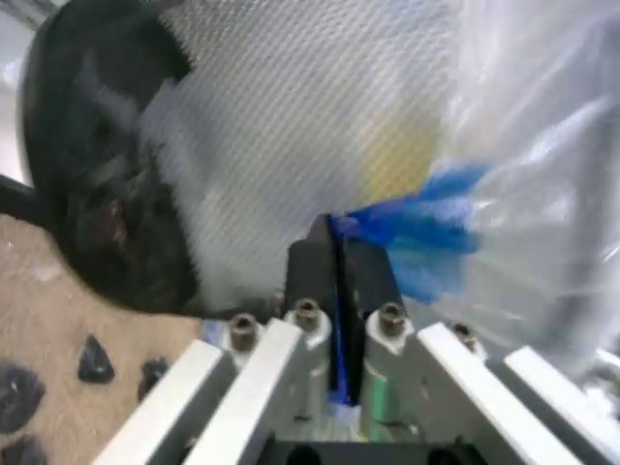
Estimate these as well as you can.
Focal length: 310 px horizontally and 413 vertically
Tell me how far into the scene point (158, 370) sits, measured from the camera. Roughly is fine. roughly 56 cm
